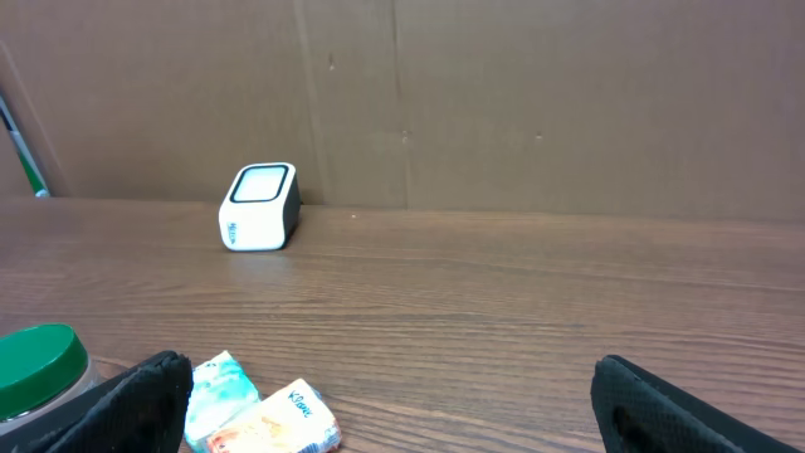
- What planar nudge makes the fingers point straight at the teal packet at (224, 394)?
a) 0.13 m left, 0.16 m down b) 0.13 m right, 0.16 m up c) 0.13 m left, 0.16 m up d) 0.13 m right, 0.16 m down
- a
